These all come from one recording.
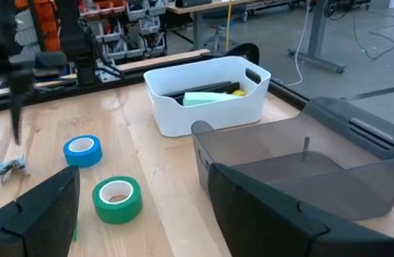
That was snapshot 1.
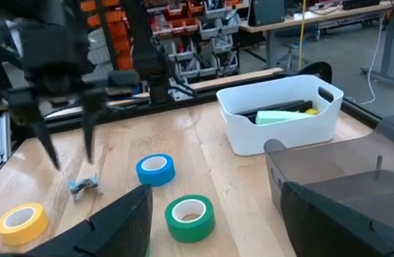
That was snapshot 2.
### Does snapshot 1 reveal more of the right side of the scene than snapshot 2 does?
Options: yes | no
yes

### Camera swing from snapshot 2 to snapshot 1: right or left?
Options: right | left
right

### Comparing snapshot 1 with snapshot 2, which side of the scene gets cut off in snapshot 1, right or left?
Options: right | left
left

